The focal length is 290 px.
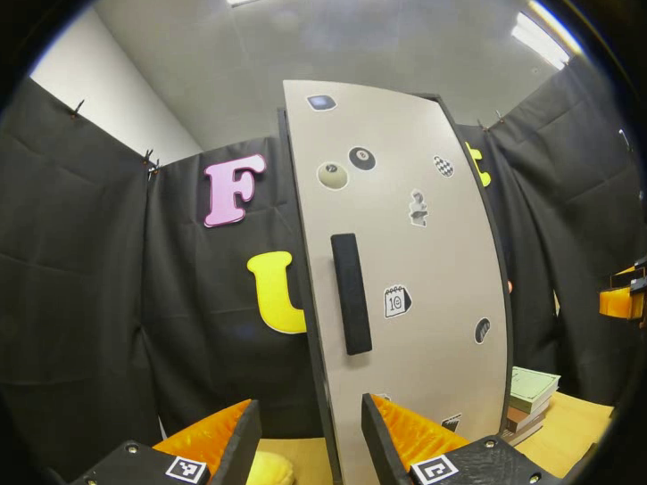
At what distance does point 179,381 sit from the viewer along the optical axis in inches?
34.96

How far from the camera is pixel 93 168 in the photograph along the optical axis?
978 millimetres

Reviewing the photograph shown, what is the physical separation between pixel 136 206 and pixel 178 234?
37.1cm

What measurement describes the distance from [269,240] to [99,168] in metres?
0.978

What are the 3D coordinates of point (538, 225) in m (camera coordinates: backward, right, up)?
(-1.019, 0.982, 0.112)

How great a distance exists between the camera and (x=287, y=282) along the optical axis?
3.221ft

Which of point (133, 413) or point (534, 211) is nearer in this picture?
point (133, 413)

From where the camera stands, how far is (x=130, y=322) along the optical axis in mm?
939

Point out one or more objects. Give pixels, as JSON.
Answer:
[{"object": "tall grey cabinet", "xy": [419, 294]}]

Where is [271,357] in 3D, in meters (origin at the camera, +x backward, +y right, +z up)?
(-0.907, -0.179, -0.459)

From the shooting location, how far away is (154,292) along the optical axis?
1.030m

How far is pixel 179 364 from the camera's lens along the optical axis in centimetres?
91.1

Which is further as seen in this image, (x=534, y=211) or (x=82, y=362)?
(x=534, y=211)

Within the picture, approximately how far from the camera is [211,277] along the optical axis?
1030 mm

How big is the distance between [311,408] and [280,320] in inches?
15.64

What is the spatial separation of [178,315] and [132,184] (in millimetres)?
855

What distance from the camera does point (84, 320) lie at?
0.737 m
